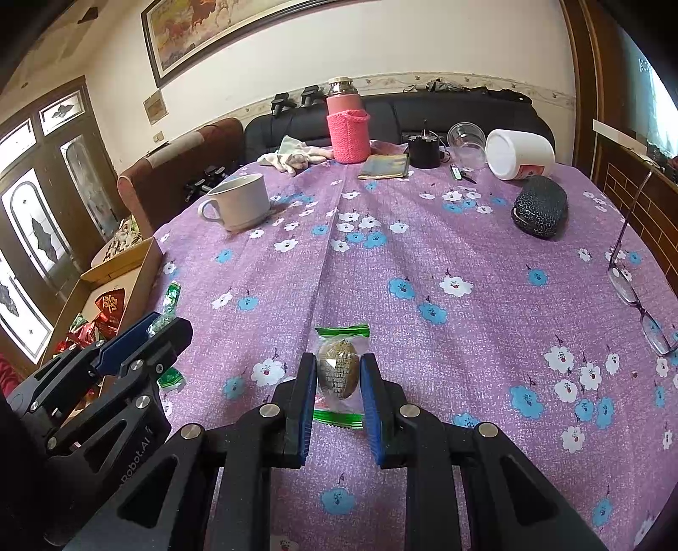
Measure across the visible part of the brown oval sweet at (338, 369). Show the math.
Real size: about 2.6 cm
Endpoints: (338, 341), (338, 397)
Apparent size = 397 - 341 = 56 px
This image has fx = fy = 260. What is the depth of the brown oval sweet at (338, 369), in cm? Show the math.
Distance = focal length * real size / apparent size = 260 * 2.6 / 56 = 12.1 cm
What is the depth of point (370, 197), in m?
0.342
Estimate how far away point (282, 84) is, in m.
1.299
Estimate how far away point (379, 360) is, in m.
0.174
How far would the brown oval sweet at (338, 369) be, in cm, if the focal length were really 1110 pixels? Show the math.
Distance = focal length * real size / apparent size = 1110 * 2.6 / 56 = 51.5 cm
